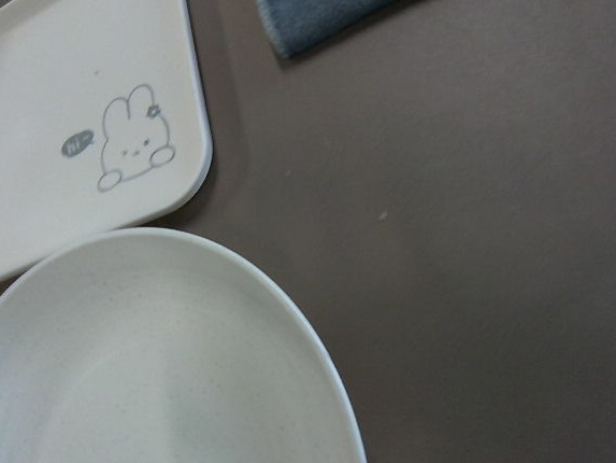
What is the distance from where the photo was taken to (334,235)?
0.802 feet

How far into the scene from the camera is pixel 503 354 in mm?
200

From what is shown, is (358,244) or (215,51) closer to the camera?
(358,244)

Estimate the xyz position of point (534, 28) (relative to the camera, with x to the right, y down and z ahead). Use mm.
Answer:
(105, -94, 228)

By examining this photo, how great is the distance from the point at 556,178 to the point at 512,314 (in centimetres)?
6.1

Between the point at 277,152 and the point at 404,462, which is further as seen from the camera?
the point at 277,152

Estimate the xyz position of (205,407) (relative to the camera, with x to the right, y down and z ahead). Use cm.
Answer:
(-4.0, 6.8, 19.3)

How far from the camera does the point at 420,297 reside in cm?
21.9

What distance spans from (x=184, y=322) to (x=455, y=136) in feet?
0.480

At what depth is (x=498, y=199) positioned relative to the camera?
21.6 cm

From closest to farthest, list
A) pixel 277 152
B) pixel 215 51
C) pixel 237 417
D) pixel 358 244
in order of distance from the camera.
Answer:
1. pixel 237 417
2. pixel 358 244
3. pixel 277 152
4. pixel 215 51

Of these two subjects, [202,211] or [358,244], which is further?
[202,211]

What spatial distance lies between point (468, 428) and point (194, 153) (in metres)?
0.202

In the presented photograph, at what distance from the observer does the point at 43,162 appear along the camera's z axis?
13.62 inches

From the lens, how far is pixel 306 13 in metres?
0.269

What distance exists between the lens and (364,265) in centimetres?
23.4

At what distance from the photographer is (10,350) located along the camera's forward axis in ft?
0.671

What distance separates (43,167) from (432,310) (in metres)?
0.279

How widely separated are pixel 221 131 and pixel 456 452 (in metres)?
0.205

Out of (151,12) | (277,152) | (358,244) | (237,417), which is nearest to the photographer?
(237,417)

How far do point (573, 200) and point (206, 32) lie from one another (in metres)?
0.234

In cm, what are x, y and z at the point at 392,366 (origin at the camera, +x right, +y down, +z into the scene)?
(3.7, 5.9, 21.7)

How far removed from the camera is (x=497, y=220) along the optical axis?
214 millimetres
